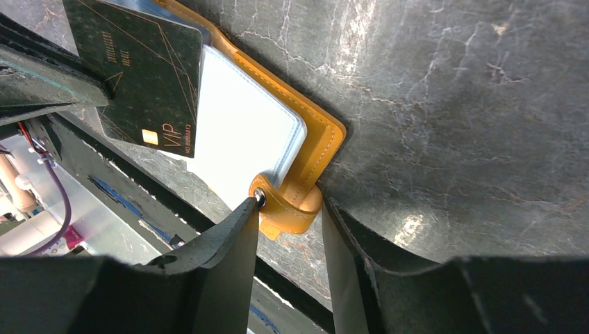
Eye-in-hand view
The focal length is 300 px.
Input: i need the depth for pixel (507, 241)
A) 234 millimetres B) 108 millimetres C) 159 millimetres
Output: B) 108 millimetres
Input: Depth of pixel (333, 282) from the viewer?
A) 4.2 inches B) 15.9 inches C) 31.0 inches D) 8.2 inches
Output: A) 4.2 inches
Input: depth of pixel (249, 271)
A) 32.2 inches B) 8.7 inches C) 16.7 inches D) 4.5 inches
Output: D) 4.5 inches
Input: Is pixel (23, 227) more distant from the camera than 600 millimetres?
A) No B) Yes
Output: B) Yes
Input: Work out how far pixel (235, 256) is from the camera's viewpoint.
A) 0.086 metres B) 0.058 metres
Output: A) 0.086 metres
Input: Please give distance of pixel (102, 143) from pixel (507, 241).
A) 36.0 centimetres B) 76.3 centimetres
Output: A) 36.0 centimetres
